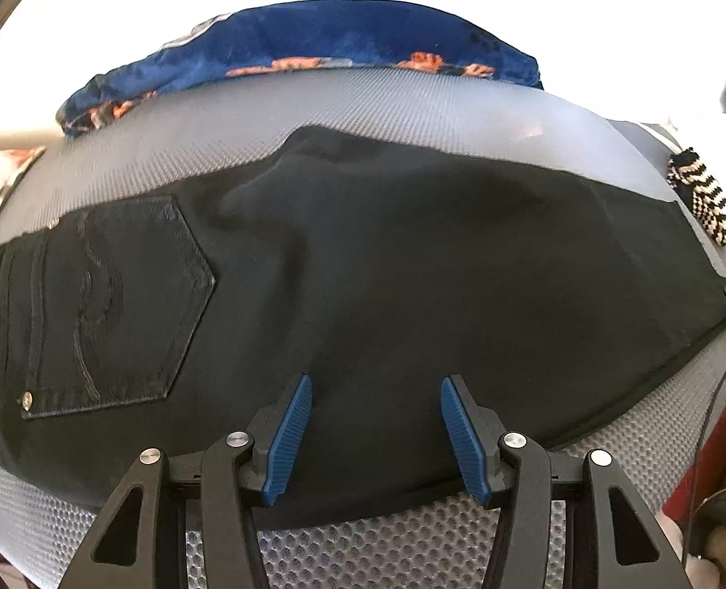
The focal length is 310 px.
estimated depth of the spot at x=344, y=185 (centimetres) = 17
the spot at x=541, y=306 range from camera (centimetres) = 15
the spot at x=321, y=549/the spot at x=412, y=299 farther from lens = spot at x=412, y=299
the spot at x=503, y=124 observed depth (centimetres) = 30
d_depth(the spot at x=228, y=151, the spot at x=299, y=519) (centimetres) = 13
dist the spot at x=299, y=519 to the spot at x=344, y=185 (centimetres) = 17
